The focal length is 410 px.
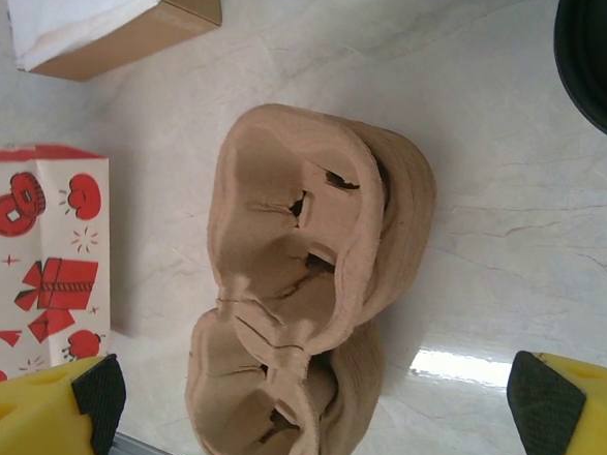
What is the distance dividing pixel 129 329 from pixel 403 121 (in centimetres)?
35.9

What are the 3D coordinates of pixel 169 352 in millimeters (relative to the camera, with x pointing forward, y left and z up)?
(413, 136, -126)

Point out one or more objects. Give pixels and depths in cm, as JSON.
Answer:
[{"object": "white paper bag", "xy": [44, 251], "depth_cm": 36.6}]

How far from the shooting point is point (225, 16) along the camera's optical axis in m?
0.32

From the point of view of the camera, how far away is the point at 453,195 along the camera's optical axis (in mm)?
253

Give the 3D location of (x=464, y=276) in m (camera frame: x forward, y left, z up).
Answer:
(0.256, -0.102, -0.031)

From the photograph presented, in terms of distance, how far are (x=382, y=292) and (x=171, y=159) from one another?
26.2 centimetres

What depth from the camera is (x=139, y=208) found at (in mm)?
409

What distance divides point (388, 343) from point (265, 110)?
18.8 centimetres

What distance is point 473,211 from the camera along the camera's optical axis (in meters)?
0.25

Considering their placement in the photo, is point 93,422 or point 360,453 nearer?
point 93,422

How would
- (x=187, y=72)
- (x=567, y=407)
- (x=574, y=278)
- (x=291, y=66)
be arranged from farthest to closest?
(x=187, y=72), (x=291, y=66), (x=574, y=278), (x=567, y=407)

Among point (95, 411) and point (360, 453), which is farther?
point (360, 453)

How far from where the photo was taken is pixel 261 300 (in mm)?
203

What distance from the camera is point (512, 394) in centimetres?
9.2

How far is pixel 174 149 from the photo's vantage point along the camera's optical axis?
0.37 m

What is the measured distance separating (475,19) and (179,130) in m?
0.25

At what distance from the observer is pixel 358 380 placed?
0.22 metres
